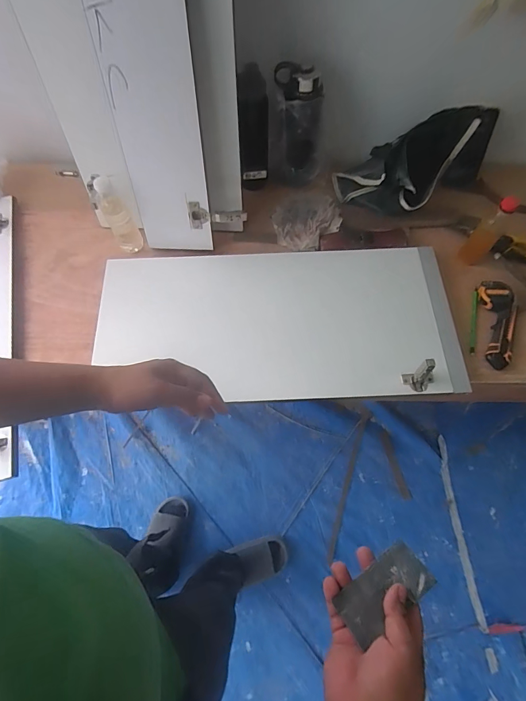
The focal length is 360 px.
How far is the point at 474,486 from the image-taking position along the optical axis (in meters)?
1.222

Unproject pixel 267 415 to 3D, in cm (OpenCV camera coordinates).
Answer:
(1.8, 23.2, 131.0)

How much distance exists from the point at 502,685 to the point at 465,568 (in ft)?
0.938

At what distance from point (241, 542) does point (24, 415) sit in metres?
0.987

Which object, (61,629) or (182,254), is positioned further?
(182,254)

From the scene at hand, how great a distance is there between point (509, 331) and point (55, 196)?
45.44 inches

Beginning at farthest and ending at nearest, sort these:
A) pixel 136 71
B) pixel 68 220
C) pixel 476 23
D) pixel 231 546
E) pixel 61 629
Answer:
pixel 231 546 → pixel 68 220 → pixel 476 23 → pixel 136 71 → pixel 61 629

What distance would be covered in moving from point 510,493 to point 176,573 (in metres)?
1.108

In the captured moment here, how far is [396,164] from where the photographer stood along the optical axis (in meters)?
0.740

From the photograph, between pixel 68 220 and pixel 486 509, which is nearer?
pixel 68 220

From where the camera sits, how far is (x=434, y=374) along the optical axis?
703 millimetres

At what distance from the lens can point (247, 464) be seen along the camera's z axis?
1271 millimetres

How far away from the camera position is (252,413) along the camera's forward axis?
1.310 meters

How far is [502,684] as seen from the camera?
3.370ft

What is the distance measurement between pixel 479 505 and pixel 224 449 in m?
0.870

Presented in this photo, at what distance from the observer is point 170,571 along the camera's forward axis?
3.571 feet

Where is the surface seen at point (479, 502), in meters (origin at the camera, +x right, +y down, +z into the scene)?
(0.716, 0.503, 1.203)

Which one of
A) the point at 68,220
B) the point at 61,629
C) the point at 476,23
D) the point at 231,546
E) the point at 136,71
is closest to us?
the point at 61,629

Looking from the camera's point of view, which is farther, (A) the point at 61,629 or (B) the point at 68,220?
(B) the point at 68,220

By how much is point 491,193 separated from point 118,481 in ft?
4.651

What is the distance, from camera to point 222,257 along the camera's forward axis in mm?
829

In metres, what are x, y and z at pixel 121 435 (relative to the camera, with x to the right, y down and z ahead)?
(-0.501, 0.300, 1.290)

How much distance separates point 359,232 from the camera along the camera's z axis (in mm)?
833
